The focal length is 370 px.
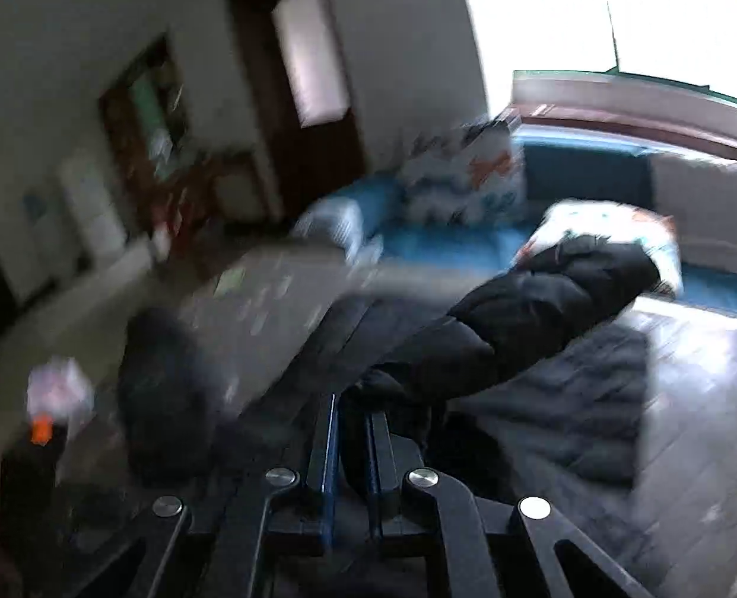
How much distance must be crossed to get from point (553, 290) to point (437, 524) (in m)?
0.14

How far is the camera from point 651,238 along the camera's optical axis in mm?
983

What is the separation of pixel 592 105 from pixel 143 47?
12.720 feet

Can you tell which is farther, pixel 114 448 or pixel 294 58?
pixel 294 58

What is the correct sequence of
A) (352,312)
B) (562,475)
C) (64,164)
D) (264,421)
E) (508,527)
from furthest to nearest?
(64,164)
(352,312)
(264,421)
(562,475)
(508,527)

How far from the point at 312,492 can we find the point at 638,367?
0.38 meters

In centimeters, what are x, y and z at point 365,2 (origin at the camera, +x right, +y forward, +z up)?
(1.1, 152.3, 162.7)

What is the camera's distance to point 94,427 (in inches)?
16.88

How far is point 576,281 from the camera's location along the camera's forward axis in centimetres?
18.1

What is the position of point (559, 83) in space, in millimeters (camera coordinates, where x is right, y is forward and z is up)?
(1206, 1760, 1339)

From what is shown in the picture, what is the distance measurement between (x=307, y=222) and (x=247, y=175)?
166.7cm

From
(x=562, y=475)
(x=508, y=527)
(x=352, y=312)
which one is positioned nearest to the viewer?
(x=508, y=527)

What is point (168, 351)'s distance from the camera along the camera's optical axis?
0.45m

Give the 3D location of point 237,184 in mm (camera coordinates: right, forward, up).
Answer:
(-1108, 2877, 988)

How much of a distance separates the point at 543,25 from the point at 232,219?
3004 millimetres

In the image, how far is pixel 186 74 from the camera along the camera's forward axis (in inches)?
97.04

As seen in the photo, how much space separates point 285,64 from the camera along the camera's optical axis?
2347 millimetres

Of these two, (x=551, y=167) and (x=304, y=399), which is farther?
(x=551, y=167)

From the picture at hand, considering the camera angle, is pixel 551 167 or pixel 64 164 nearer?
pixel 551 167

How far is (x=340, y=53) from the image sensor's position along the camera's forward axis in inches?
70.53

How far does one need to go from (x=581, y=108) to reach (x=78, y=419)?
99.32 inches

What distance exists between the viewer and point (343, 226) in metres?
1.42

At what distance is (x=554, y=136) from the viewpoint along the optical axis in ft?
4.74
